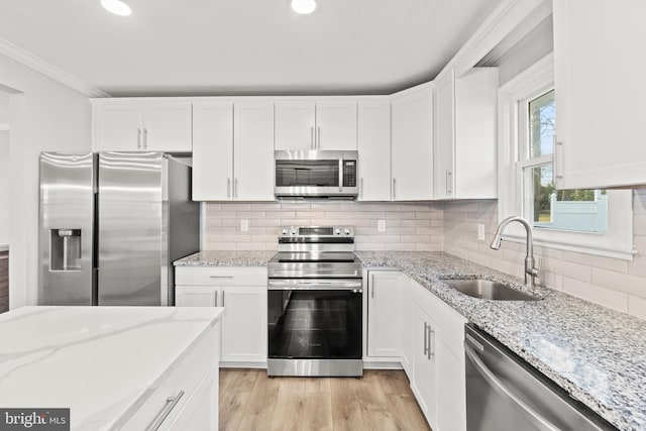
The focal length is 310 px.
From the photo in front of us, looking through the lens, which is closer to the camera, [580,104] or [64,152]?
[580,104]

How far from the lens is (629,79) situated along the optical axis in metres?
0.86

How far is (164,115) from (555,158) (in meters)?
2.96

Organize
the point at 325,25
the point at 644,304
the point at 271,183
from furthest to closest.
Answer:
1. the point at 271,183
2. the point at 325,25
3. the point at 644,304

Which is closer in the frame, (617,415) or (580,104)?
(617,415)

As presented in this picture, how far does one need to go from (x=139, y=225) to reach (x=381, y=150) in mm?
2080

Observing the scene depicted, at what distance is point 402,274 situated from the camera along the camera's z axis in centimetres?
249

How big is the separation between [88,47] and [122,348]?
7.51 feet

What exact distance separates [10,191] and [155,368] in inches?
97.3

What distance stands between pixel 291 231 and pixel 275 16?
5.84 feet

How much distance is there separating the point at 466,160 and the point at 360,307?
1.35 meters

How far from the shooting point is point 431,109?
2578mm

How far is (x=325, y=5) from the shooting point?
1.74m

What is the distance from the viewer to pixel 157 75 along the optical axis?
259cm

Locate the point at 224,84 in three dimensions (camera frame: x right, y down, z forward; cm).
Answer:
(-87, -116, 277)

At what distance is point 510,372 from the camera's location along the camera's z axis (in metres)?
1.01

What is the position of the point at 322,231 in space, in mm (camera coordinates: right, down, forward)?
(-5, 157, 3041)

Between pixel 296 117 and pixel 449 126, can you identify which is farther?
pixel 296 117

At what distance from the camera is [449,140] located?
90.0 inches

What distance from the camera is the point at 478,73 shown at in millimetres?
2188

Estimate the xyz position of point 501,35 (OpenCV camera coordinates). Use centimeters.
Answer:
(98, -99, 172)

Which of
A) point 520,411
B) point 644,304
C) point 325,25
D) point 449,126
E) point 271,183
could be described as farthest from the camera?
point 271,183

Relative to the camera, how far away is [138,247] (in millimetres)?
2367
